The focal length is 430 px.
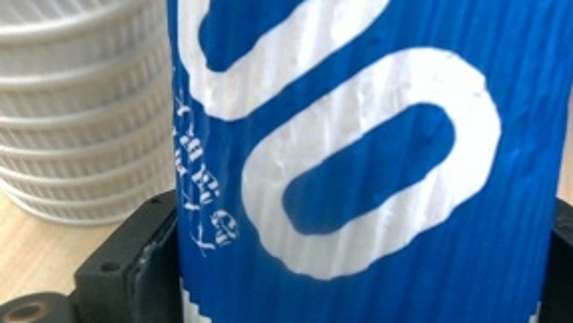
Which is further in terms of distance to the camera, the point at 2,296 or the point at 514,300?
the point at 2,296

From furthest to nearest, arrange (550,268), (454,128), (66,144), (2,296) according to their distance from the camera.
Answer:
(2,296) → (66,144) → (550,268) → (454,128)

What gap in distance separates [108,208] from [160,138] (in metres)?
0.034

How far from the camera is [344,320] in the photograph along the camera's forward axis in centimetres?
5.5

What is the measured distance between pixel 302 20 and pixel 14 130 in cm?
10.7

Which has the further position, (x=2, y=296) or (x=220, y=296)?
(x=2, y=296)

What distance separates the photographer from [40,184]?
0.479 ft

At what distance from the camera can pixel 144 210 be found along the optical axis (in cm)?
8.5

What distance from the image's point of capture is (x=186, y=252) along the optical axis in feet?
0.219

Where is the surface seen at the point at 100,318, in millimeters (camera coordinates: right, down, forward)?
(-27, 23, 64)

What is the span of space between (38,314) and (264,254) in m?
0.034

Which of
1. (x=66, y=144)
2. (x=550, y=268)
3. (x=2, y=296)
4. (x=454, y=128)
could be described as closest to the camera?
(x=454, y=128)

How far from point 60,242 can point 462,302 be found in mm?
156

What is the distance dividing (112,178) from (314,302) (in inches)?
4.54

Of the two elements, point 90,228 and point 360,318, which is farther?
point 90,228

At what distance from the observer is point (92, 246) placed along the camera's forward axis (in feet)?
0.549

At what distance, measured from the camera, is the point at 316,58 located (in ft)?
0.163

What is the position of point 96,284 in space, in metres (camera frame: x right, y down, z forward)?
(-0.027, 0.018, 0.063)

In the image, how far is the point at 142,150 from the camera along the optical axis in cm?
15.1

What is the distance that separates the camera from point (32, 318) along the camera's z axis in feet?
0.200

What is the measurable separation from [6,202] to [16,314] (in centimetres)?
13.1

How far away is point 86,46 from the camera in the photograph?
0.108 metres

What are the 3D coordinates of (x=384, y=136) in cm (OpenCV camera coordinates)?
(1.1, -0.3, 5.0)
